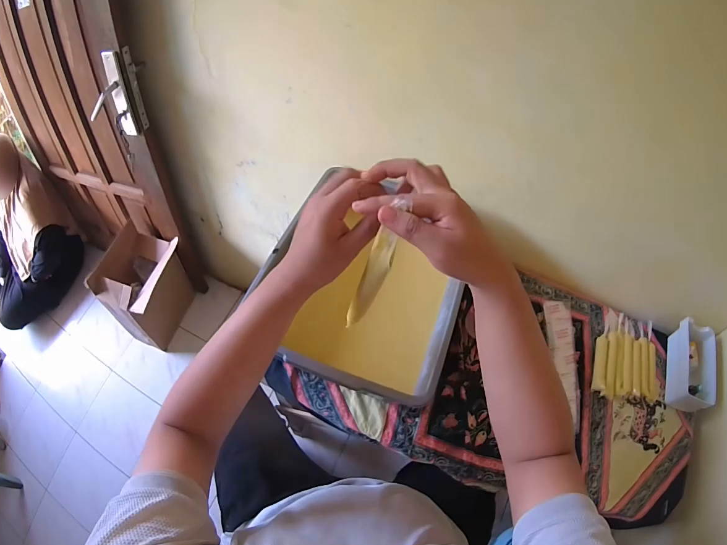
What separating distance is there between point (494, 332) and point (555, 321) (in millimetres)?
414

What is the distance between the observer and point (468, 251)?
34.4cm

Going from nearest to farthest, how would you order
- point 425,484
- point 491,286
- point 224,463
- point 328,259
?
point 491,286
point 328,259
point 224,463
point 425,484

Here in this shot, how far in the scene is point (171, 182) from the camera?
3.636 ft

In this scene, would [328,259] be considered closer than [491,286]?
No

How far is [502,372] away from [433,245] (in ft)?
0.556

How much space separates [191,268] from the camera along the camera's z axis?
1.377 meters

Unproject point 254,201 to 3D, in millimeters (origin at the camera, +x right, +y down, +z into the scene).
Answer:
(-305, -197, 1022)

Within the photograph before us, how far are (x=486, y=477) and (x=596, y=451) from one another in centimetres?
24.2

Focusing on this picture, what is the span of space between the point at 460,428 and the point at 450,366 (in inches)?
4.70

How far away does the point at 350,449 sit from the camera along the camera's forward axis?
1270mm

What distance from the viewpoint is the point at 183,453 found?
366mm

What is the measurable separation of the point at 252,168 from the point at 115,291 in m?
0.624

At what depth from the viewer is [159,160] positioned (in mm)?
1041

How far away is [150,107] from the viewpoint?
0.871 meters

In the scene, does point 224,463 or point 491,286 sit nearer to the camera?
point 491,286

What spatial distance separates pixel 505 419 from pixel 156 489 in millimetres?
385

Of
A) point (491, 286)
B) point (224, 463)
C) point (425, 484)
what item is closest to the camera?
point (491, 286)

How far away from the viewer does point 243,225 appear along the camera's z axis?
1.126m

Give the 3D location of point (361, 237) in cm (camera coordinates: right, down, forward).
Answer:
(-0.2, -3.7, 39.6)

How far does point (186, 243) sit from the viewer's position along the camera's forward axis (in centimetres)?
131.8

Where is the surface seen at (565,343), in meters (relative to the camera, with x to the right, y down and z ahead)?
(0.408, 0.147, 0.683)

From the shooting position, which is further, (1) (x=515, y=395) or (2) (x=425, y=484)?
(2) (x=425, y=484)
